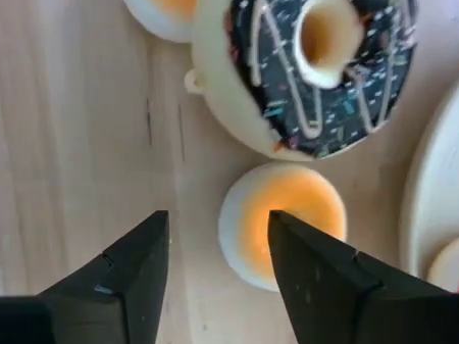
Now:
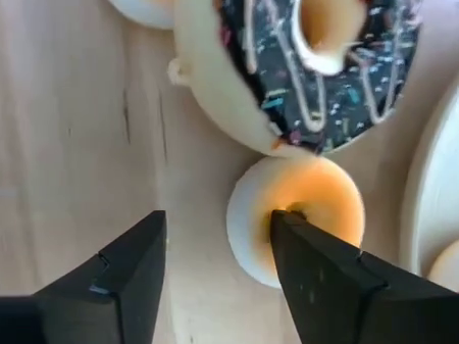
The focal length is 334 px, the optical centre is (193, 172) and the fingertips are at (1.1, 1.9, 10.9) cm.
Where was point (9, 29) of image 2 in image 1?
[46, 37]
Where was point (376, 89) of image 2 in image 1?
[371, 102]
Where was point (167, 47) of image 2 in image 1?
[186, 59]
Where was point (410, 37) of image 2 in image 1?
[404, 55]
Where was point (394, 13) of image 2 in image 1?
[388, 35]
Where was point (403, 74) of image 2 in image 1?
[397, 88]
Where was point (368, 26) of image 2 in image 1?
[365, 45]
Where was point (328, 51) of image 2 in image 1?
[327, 67]
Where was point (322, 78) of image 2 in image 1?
[320, 91]
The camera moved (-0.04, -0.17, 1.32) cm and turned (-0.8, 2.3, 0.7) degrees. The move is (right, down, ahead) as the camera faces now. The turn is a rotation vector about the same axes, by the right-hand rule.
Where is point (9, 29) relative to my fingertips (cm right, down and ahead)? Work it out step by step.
Match in image 1: (46, 37)
Lens distortion: small
Corrected for the turn = (46, 37) rotated by (0.8, -2.3, -0.7) degrees = (27, 31)
Shift in x = 27 - 9 = 18 px
Pixels from centre = 27 - 193 = -166 px
Depth = (focal length * move right - pixels from centre * move ahead) / shift = (334 * (-0.04) - (-166) * 1.32) / 18 = (-13.36 - (-219.12)) / 18 = 205.76 / 18 = 11.4 cm
Right of the camera = (x - centre x) * depth / focal length = (9 - 193) * 11.4 / 334 = -6.3 cm
Down from the camera = (y - centre y) * depth / focal length = (29 - 172) * 11.4 / 334 = -4.9 cm
Offset = (right, down, depth) - fingertips = (-6.3, -4.9, 11.4) - (1.1, 1.9, 10.9) = (-7.4, -6.8, 0.5) cm
Between the fingers? no
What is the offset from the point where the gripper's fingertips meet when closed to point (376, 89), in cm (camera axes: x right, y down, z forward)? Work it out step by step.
Match in image 1: (371, 102)
Lens distortion: small
Corrected for the turn = (371, 102) rotated by (0.8, -2.3, -0.7) degrees = (354, 97)
Shift in x = 354 - 376 = -22 px
Pixels from centre = 354 - 193 = 161 px
Depth = (focal length * move right - pixels from centre * move ahead) / shift = (334 * (-0.04) - 161 * 1.32) / (-22) = (-13.36 - 212.52) / (-22) = -225.88 / (-22) = 10.3 cm
Right of the camera = (x - centre x) * depth / focal length = (376 - 193) * 10.3 / 334 = 5.6 cm
Down from the camera = (y - centre y) * depth / focal length = (89 - 172) * 10.3 / 334 = -2.6 cm
Offset = (right, down, depth) - fingertips = (5.6, -2.6, 10.3) - (1.1, 1.9, 10.9) = (4.5, -4.5, -0.6) cm
Between the fingers? no
